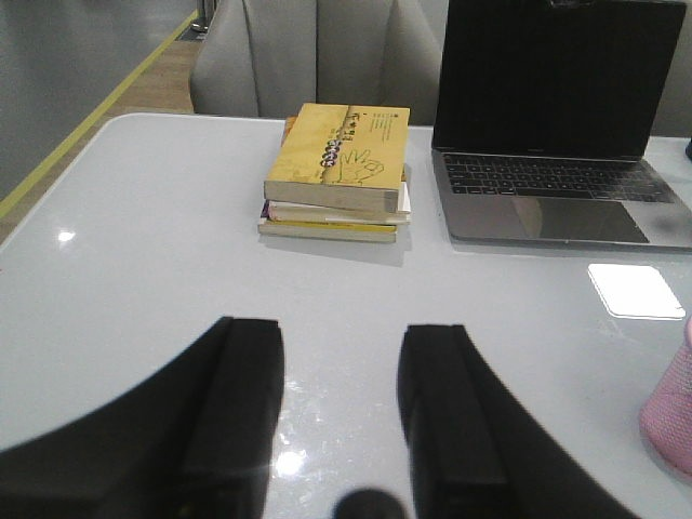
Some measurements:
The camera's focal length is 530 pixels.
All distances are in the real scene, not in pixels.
Point (121, 284) and point (385, 199) are 27.5 cm apart.
Point (461, 351) and point (529, 269) are 49.0 cm apart.
Point (416, 218) and point (134, 373) are 34.7 cm apart.
